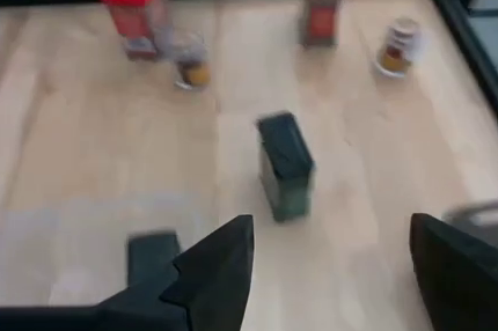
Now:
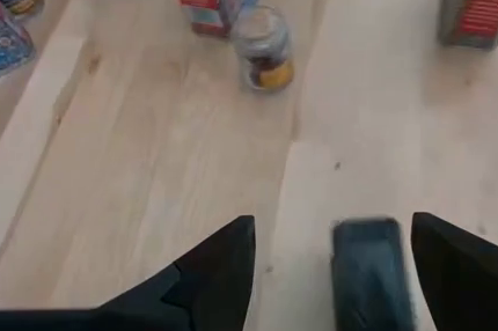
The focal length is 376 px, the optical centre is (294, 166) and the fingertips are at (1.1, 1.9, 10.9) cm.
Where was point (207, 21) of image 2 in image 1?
[142, 48]
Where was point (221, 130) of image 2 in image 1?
[165, 116]
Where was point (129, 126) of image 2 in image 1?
[89, 127]
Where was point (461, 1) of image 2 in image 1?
[308, 16]
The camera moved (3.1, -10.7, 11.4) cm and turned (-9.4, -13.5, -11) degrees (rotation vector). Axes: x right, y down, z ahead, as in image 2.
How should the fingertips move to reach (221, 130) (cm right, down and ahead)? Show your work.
Same point in image 1: (165, 116)
Lens distortion: small
Without the rotation = (165, 116) rotated by (9.4, 13.5, 11) degrees = (272, 40)
Parallax in y = 40 − 130 = -90 px
Pixels from centre = 40 − 166 = -126 px
Depth = (focal length × move down − pixels from centre × move ahead) / parallax = (376 × (-10.7) − (-126) × 11.4) / (-90) = (-4023.2 − (-1436.4)) / (-90) = -2586.8 / (-90) = 28.7 cm
Right of the camera = (x − centre x) × depth / focal length = (221 − 294) × 28.7 / 376 = -5.6 cm
Down from the camera = (y − centre y) × depth / focal length = (130 − 166) × 28.7 / 376 = -2.7 cm
Offset = (right, down, depth) − fingertips = (-5.6, -2.7, 28.7) − (1.1, 1.9, 10.9) = (-6.7, -4.6, 17.8) cm
If I closed now, would that point be between the fingertips? no
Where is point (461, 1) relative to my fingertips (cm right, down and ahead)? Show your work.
Same point in image 1: (308, 16)
Lens distortion: small
Without the rotation = (308, 16) rotated by (9.4, 13.5, 11) degrees = (444, -55)
Parallax in y = -55 − 1 = -56 px
Pixels from centre = -55 − 166 = -221 px
Depth = (focal length × move down − pixels from centre × move ahead) / parallax = (376 × (-10.7) − (-221) × 11.4) / (-56) = (-4023.2 − (-2519.4)) / (-56) = -1503.8 / (-56) = 26.9 cm
Right of the camera ≈ 12.0 cm
Down from the camera ≈ -11.9 cm
Offset = (right, down, depth) − fingertips = (12.0, -11.9, 26.9) − (1.1, 1.9, 10.9) = (10.9, -13.8, 16.0) cm
If I closed now, would that point be between the fingertips? no
